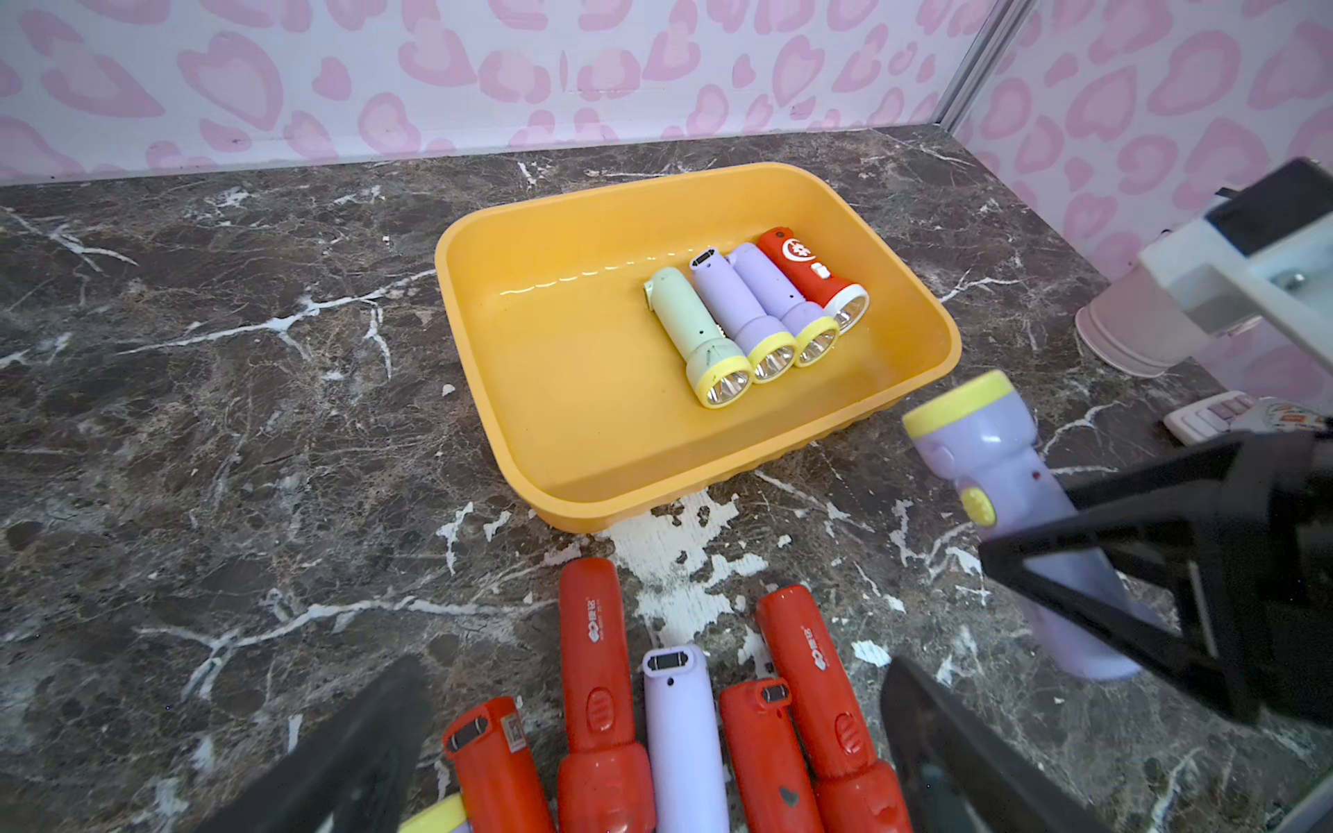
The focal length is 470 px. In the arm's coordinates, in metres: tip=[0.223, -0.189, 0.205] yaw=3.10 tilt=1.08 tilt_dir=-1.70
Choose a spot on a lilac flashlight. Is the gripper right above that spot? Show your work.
Lilac flashlight: at (752, 327)
Going straight down, the gripper lands at: (600, 724)
Error right in the image ≈ 0.104 m
Error up in the image ≈ 0.248 m
Image right, in the arm's axes = (cos(yaw), sin(yaw)) = (cos(3.10), sin(3.10)) = (-0.999, 0.042)
Image up, in the arm's axes = (-sin(yaw), cos(yaw)) = (-0.042, -0.999)
Move = error right × image right + error up × image up = 0.104 × (-0.999, 0.042) + 0.248 × (-0.042, -0.999) = (-0.114, -0.243) m
Target = tip + move = (0.223, -0.189) + (-0.114, -0.243) = (0.109, -0.432) m
Length of the move = √((-0.114)² + (-0.243)²) = 0.268 m
Lined up (within 0.02 m)? 0.268 ≥ 0.02, so no
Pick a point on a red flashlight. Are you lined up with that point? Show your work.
Red flashlight: at (858, 793)
Going straight down, the gripper lands at: (600, 724)
Error right in the image ≈ 0.125 m
Error up in the image ≈ -0.027 m
Image right, in the arm's axes = (cos(yaw), sin(yaw)) = (cos(3.10), sin(3.10)) = (-0.999, 0.042)
Image up, in the arm's axes = (-sin(yaw), cos(yaw)) = (-0.042, -0.999)
Move = error right × image right + error up × image up = 0.125 × (-0.999, 0.042) + (-0.027) × (-0.042, -0.999) = (-0.124, 0.032) m
Target = tip + move = (0.223, -0.189) + (-0.124, 0.032) = (0.099, -0.157) m
Length of the move = √((-0.124)² + 0.032²) = 0.128 m
Lined up (within 0.02 m)? 0.128 ≥ 0.02, so no
